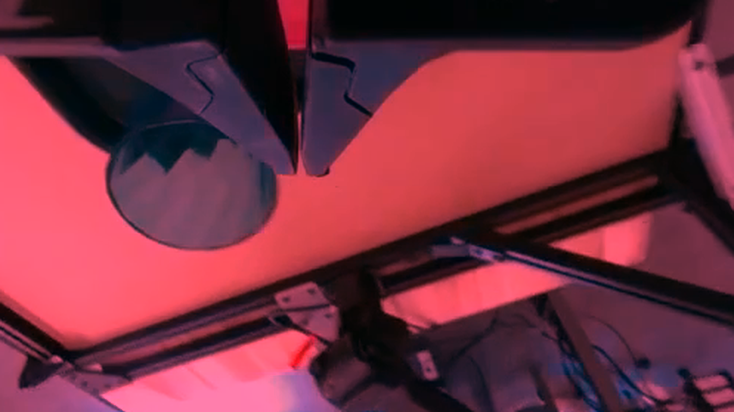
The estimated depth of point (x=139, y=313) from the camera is 54.8cm.
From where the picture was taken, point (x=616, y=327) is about 225.6cm away.
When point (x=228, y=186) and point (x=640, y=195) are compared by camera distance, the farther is point (x=640, y=195).
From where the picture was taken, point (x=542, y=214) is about 54.0cm away.
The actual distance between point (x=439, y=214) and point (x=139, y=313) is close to 36.6cm.
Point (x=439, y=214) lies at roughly 52.6cm from the camera.
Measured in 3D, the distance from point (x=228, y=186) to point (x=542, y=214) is 37.5cm.
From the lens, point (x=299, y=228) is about 50.5cm away.
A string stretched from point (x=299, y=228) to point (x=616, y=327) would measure 219.9cm.
